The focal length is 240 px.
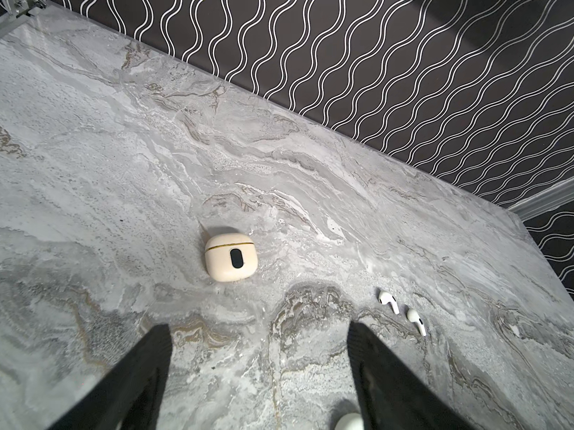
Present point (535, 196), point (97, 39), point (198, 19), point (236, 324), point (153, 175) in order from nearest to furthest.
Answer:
1. point (236, 324)
2. point (153, 175)
3. point (97, 39)
4. point (198, 19)
5. point (535, 196)

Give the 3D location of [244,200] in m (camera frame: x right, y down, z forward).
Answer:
(-0.057, -0.019, 0.306)

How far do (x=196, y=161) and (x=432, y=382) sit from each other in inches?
15.03

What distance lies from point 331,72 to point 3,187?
48.3cm

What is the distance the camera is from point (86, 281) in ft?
0.613

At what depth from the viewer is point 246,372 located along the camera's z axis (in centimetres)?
21.9

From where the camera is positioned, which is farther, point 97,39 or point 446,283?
point 446,283

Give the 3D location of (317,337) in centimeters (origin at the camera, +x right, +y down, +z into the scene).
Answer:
(3.1, 12.1, 26.9)

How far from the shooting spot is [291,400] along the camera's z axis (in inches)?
8.94

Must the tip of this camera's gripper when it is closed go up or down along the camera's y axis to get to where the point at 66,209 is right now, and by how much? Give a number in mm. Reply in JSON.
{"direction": "up", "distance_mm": 50}

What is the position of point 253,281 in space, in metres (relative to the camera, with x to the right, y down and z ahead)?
(-0.038, 0.066, 0.262)

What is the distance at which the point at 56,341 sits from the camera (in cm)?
16.3

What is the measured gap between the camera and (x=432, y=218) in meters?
0.514

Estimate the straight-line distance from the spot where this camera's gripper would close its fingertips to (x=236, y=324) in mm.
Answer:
151

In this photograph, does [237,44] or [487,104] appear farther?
[487,104]

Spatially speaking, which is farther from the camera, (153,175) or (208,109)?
(208,109)

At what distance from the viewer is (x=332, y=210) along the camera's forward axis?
38.1 centimetres

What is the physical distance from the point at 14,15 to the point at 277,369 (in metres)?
0.534

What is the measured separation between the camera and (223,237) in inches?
9.66

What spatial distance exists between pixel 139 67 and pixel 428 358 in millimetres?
540

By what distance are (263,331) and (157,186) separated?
184 mm

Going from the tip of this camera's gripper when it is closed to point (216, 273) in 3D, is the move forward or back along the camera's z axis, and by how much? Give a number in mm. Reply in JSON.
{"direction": "forward", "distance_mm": 134}

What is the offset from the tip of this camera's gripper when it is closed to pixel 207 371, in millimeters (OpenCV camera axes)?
(-57, 77, 107)

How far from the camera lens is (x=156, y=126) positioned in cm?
29.3

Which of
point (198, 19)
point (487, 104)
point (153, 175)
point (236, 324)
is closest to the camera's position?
point (236, 324)

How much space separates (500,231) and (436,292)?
369 mm

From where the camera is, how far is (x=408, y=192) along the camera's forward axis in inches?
20.49
